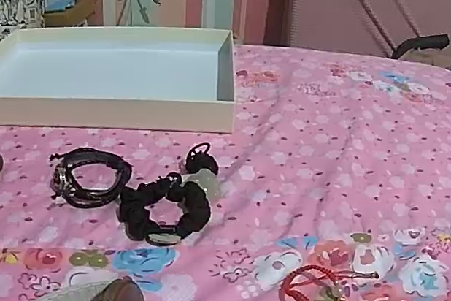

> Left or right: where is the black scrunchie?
left
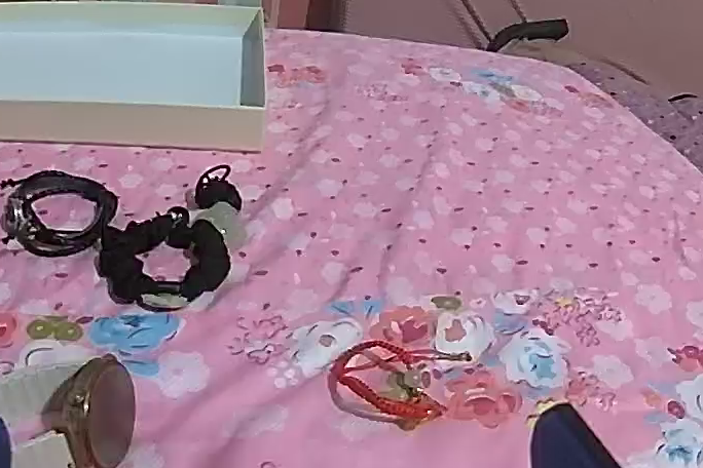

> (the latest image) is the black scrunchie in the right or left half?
left
